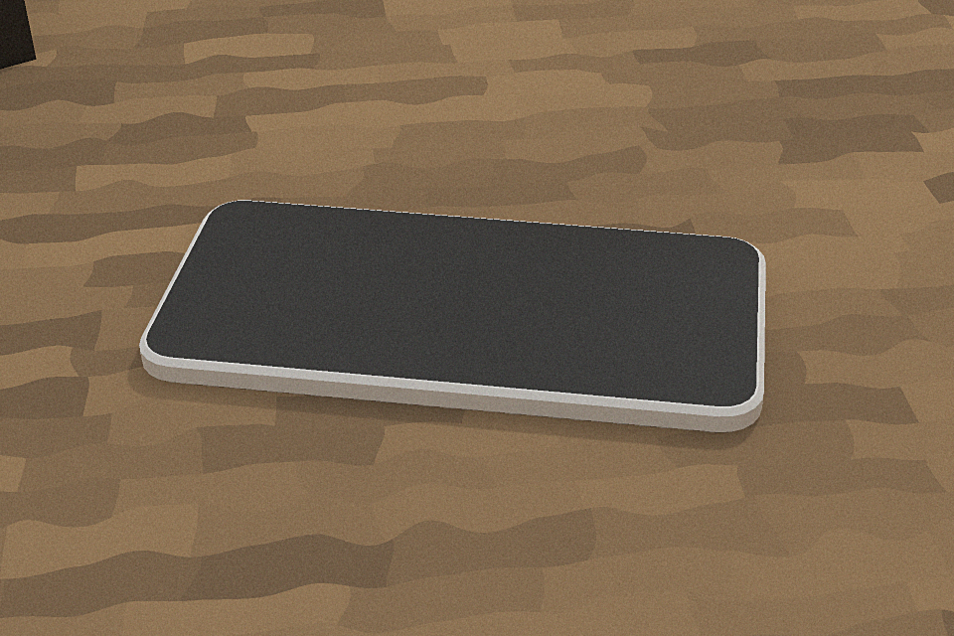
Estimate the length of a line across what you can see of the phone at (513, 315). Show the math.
Actual size ≈ 15.9 cm
Edges: (169, 284), (764, 338)
Apparent size = √((764 − 169)² + (338 − 284)²) = 597 px
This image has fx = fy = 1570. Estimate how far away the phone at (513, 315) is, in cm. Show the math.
Distance from the camera = focal length × actual size ÷ apparent size = 1570 × 15.9 ÷ 597 = 41.8 cm
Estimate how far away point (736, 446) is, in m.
0.382
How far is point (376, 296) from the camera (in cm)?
41.9
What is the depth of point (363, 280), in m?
0.424
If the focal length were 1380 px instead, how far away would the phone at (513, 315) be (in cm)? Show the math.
Distance from the camera = focal length × actual size ÷ apparent size = 1380 × 15.9 ÷ 597 = 36.8 cm
